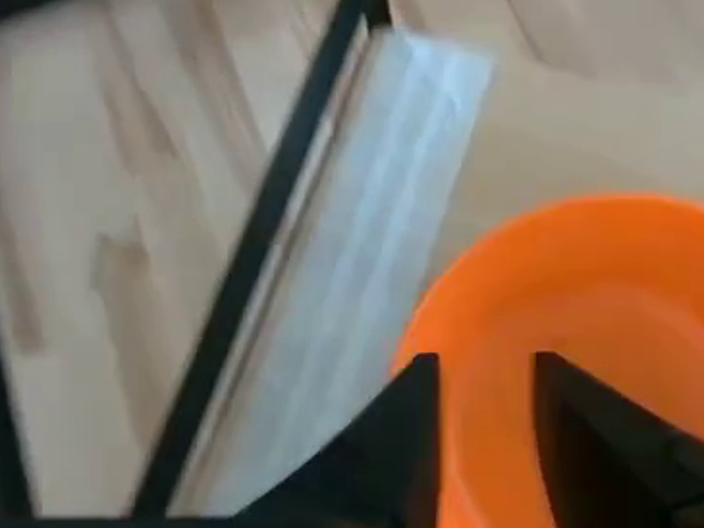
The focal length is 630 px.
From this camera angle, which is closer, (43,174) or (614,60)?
(614,60)

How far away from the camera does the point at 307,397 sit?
0.701 feet

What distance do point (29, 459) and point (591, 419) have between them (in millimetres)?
380

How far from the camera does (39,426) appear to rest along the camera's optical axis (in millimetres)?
386

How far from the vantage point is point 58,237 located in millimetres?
421

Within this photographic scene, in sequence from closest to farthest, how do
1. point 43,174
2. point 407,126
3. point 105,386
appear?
point 407,126
point 105,386
point 43,174

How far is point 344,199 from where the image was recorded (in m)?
0.233

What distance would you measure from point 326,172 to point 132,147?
238 mm

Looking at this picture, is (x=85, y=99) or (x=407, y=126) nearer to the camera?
(x=407, y=126)

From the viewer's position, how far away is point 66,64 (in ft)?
1.513

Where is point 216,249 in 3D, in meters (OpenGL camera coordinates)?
(-0.080, 0.009, -0.399)

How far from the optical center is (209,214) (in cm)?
40.7

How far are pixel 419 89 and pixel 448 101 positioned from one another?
12 mm

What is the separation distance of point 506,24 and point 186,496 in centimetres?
34.5

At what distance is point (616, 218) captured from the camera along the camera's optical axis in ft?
0.516

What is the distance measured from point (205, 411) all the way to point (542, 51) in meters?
0.324

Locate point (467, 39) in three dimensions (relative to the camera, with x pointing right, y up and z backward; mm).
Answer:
(77, 148, -411)

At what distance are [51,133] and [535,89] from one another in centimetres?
34.1

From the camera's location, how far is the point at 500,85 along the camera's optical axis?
236 millimetres

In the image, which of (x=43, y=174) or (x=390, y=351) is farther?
(x=43, y=174)

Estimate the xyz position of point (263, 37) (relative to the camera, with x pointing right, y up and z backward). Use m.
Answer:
(-0.058, 0.152, -0.440)

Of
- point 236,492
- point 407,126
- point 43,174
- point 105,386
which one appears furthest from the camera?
point 43,174

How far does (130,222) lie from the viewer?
1.364ft
